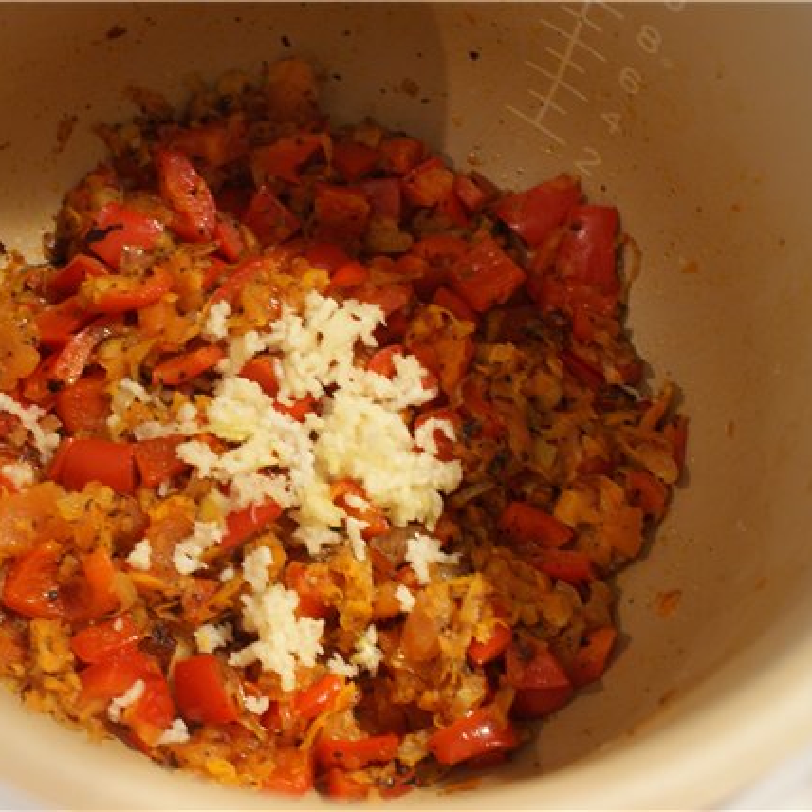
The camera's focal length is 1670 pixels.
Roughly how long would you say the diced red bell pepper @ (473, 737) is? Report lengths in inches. 0.8in
